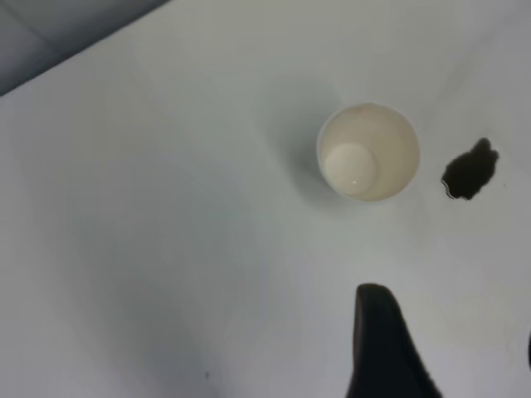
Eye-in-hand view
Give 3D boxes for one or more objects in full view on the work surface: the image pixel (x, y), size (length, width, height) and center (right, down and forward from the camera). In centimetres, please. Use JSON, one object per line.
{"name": "white paper cup", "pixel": [367, 152], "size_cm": [9.4, 9.1, 5.1], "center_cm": [10.2, -4.5, 52.3]}

